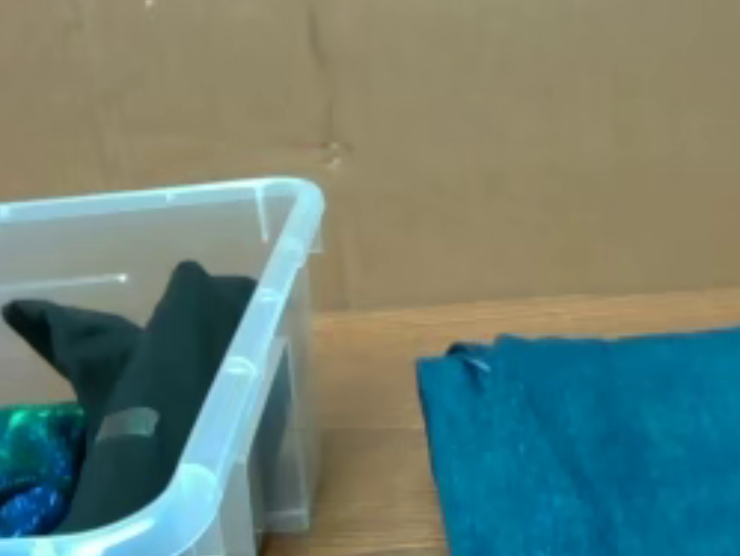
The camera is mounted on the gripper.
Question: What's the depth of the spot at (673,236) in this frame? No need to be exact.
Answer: 61 cm or so.

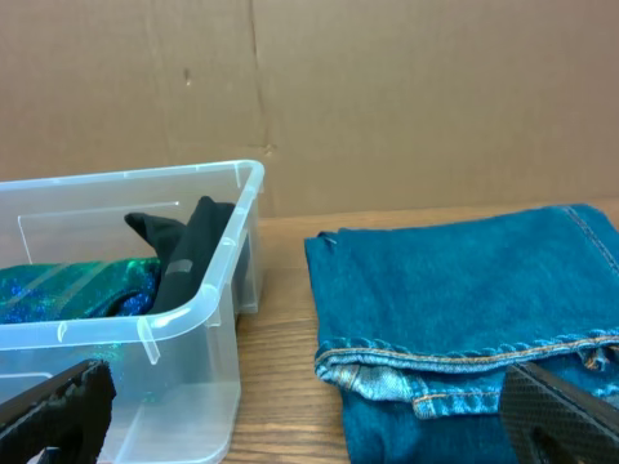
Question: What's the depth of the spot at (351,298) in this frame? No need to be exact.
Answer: 32 cm or so.

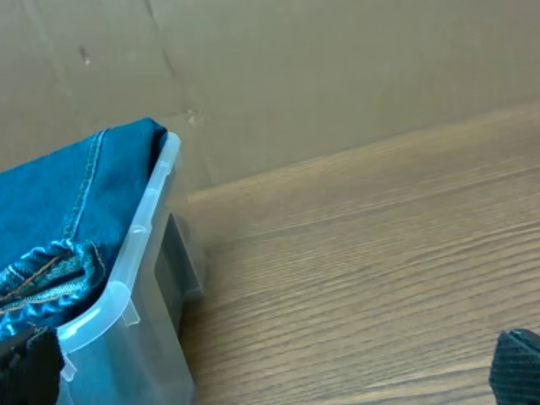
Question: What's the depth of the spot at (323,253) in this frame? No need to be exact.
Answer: 44 cm or so.

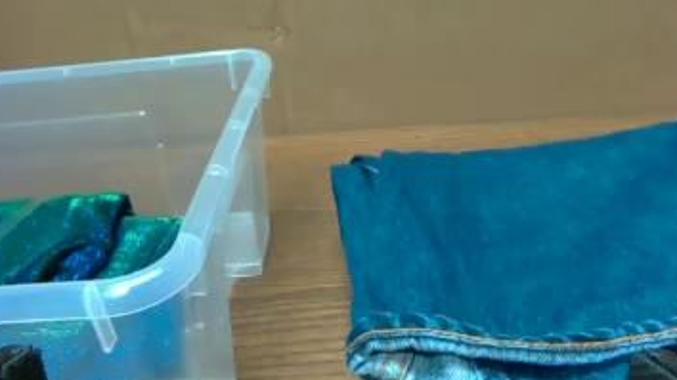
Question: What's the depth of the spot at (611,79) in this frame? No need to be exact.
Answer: 60 cm or so.

